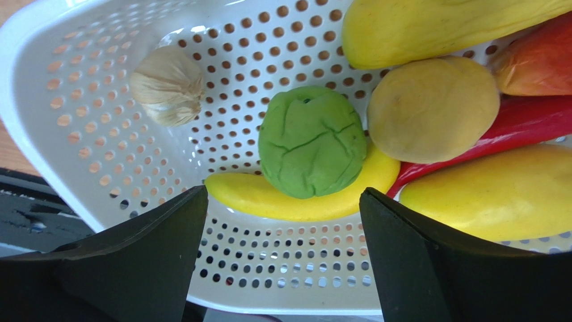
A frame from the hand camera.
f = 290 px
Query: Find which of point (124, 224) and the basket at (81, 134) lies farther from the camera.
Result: basket at (81, 134)
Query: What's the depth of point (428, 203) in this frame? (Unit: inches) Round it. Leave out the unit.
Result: 8
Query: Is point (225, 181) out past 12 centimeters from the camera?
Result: Yes.
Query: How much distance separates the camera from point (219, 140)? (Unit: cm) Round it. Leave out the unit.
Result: 24
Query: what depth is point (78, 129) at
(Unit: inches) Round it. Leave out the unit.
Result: 7
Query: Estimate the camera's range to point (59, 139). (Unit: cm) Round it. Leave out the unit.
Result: 16
